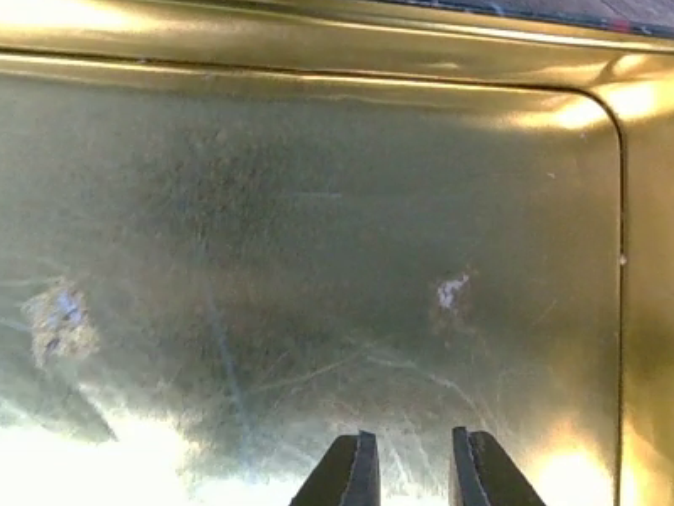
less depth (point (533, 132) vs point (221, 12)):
point (221, 12)
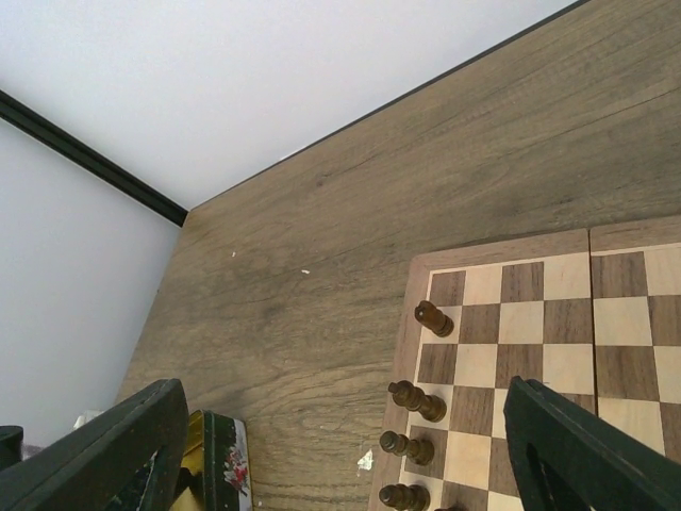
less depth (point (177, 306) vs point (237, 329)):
point (237, 329)
